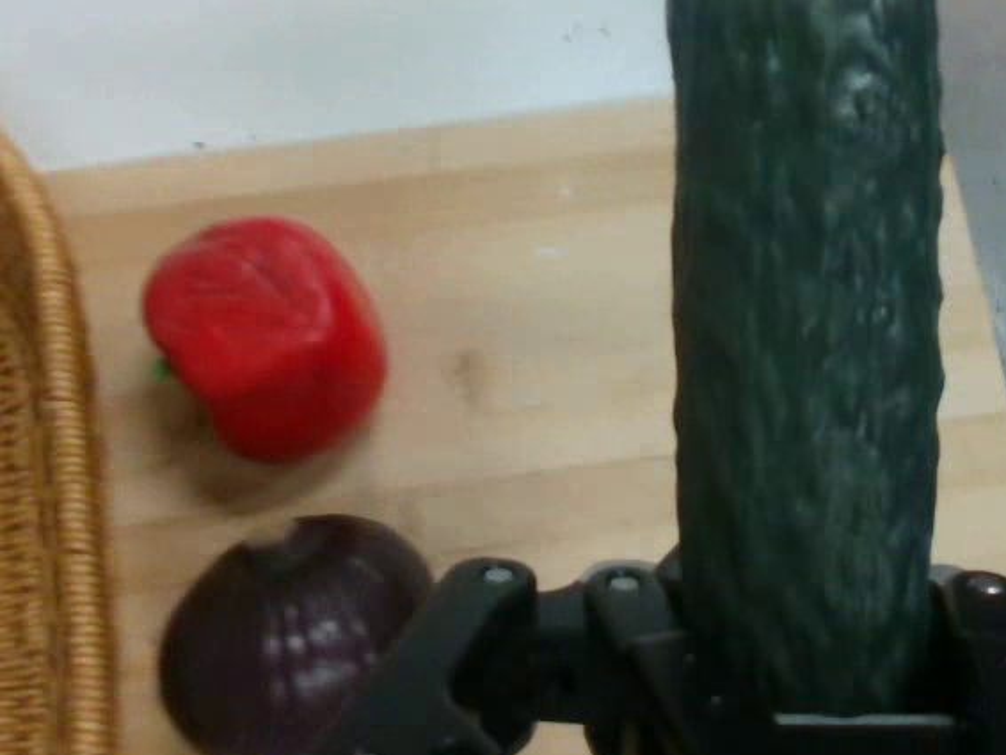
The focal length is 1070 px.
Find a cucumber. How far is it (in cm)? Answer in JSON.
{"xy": [802, 320], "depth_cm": 11.8}
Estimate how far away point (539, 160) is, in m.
0.41
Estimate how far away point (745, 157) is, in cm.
11.9
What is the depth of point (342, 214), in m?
0.40
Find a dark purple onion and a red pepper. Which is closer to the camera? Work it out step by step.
Dark purple onion: pixel (294, 642), depth: about 29.6 cm
Red pepper: pixel (267, 338), depth: about 32.9 cm
Comparison: 29.6 < 32.9
Answer: dark purple onion
